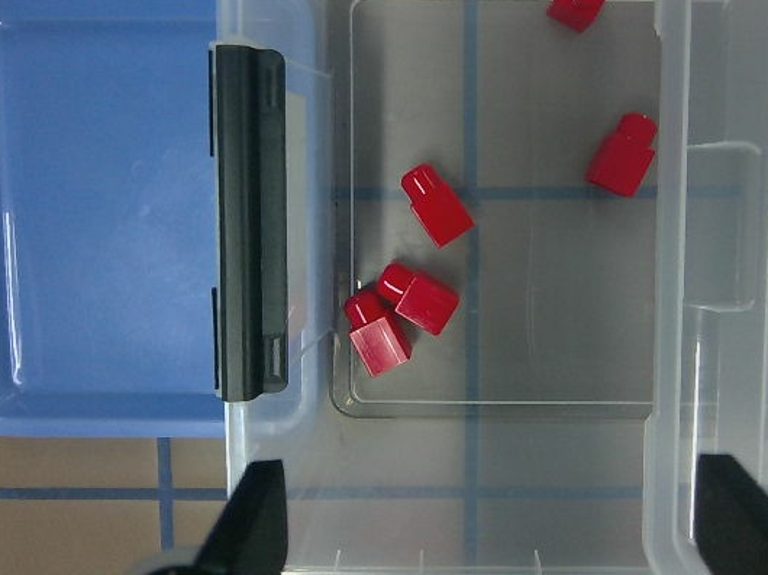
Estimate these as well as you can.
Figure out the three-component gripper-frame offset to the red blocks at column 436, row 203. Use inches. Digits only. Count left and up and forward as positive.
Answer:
+0.5, +1.6, +12.3
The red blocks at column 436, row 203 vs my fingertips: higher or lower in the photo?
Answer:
higher
